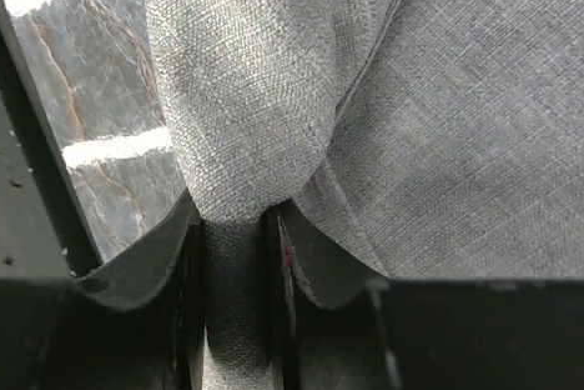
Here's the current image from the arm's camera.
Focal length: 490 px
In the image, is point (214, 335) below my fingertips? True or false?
True.
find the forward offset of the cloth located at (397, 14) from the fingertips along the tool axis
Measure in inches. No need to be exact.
1 in.
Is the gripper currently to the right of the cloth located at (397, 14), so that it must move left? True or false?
False.
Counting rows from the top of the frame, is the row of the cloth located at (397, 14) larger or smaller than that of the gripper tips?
Smaller.
